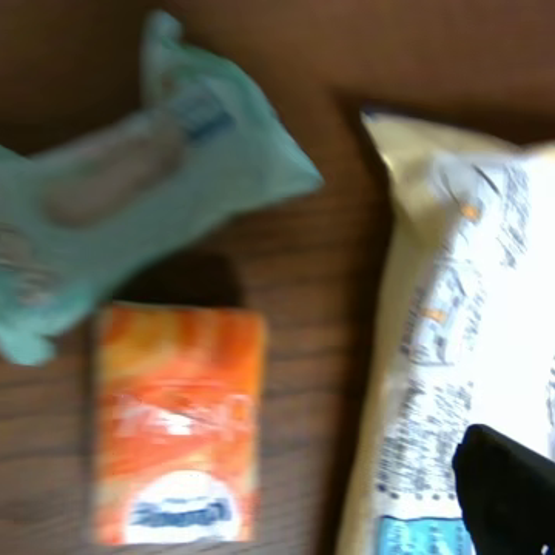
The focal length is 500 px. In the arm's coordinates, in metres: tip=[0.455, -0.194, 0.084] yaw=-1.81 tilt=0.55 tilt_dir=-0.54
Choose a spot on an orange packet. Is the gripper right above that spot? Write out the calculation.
Orange packet: at (178, 378)
Going straight down, the gripper lands at: (177, 403)
Gap right in the picture: about 0.000 m
Gap up in the picture: about 0.008 m
Picture right, in the arm's axes = (cos(yaw), sin(yaw)) = (cos(-1.81), sin(-1.81)) = (-0.237, -0.972)
Picture up, in the arm's axes = (-sin(yaw), cos(yaw)) = (0.972, -0.237)
Move = gap right * picture right + gap up * picture up = 0.000 * (-0.237, -0.972) + 0.008 * (0.972, -0.237) = (0.008, -0.002) m
New position = tip + move = (0.455, -0.194) + (0.008, -0.002) = (0.463, -0.196) m
Length of the move = sqrt(0.008^2 + (-0.002)^2) = 0.008 m
Lined up (within 0.02 m)? 0.008 < 0.02, so yes
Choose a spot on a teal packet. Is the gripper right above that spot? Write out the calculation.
Teal packet: at (48, 222)
Going straight down, the gripper lands at: (177, 403)
Gap right in the picture: about -0.037 m
Gap up in the picture: about 0.052 m
Picture right, in the arm's axes = (cos(yaw), sin(yaw)) = (cos(-1.81), sin(-1.81)) = (-0.237, -0.972)
Picture up, in the arm's axes = (-sin(yaw), cos(yaw)) = (0.972, -0.237)
Move = gap right * picture right + gap up * picture up = -0.037 * (-0.237, -0.972) + 0.052 * (0.972, -0.237) = (0.059, 0.024) m
New position = tip + move = (0.455, -0.194) + (0.059, 0.024) = (0.514, -0.170) m
Length of the move = sqrt(0.059^2 + 0.024^2) = 0.064 m
Lined up (within 0.02 m)? 0.064 >= 0.02, so no
